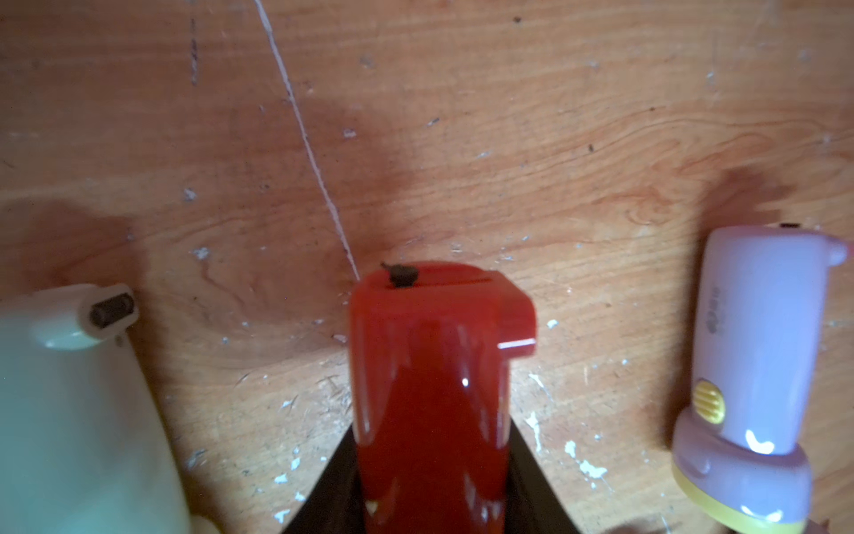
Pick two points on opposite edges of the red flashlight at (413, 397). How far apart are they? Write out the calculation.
True size ~ 3.3 cm
Edges: (352, 397), (509, 397)
Size in pixels = 509 - 352 = 157 px
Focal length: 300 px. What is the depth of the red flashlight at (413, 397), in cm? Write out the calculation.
Depth = focal length * true size / size in pixels = 300 * 3.3 / 157 = 6.3 cm
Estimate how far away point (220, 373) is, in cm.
11.0
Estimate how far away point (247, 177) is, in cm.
10.0
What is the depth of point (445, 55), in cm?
10.6
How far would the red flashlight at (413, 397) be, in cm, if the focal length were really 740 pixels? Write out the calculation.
Depth = focal length * true size / size in pixels = 740 * 3.3 / 157 = 15.6 cm
